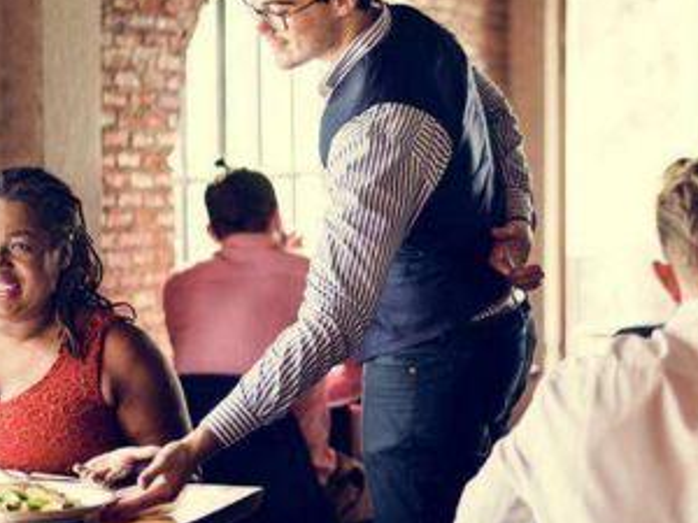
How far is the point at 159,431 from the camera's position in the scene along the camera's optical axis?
458 centimetres

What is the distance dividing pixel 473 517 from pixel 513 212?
1203 mm

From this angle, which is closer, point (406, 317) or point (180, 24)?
point (406, 317)

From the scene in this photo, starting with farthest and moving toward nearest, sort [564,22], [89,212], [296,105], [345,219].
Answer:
1. [564,22]
2. [296,105]
3. [89,212]
4. [345,219]

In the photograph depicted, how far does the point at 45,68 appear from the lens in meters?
6.98

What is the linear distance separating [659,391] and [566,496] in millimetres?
176

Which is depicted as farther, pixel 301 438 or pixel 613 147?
pixel 613 147

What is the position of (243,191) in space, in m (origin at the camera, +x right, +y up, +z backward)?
(-0.31, 0.21, -6.92)

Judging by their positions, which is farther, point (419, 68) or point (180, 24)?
point (180, 24)

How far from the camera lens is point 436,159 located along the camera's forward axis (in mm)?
4133

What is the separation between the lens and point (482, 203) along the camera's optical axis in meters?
4.26

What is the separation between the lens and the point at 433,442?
4146 millimetres

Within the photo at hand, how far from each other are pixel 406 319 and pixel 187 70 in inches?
170

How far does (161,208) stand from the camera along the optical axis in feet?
25.9

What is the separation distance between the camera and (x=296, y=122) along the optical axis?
9.46 m

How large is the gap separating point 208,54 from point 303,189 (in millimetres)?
1096

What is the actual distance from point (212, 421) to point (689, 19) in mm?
7543

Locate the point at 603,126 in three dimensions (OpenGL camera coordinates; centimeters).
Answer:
(124, 66, -1140)

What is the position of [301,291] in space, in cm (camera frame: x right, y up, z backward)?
(-14, -9, -697)

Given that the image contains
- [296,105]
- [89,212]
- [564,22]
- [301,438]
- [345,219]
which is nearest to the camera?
[345,219]

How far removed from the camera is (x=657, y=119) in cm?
1133

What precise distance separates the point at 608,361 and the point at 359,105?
4.59 ft

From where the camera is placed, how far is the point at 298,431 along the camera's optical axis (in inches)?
231
